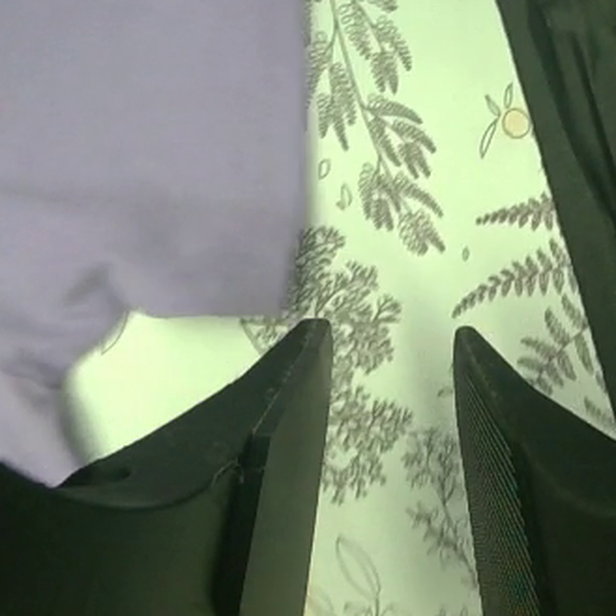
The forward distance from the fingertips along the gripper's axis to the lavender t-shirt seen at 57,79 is 4 in.
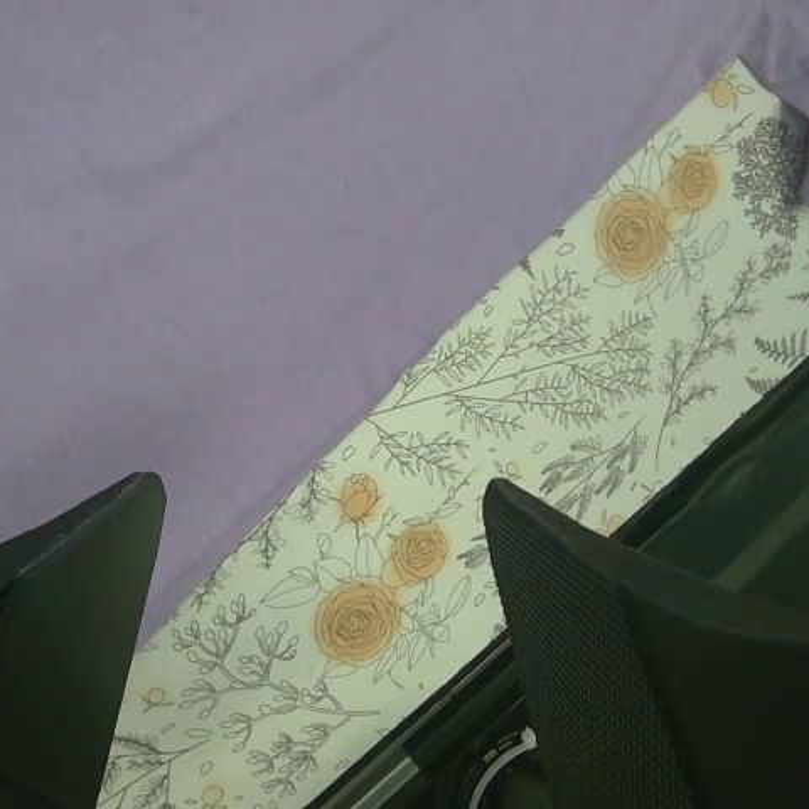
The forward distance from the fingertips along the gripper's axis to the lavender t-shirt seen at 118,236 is 5 in.
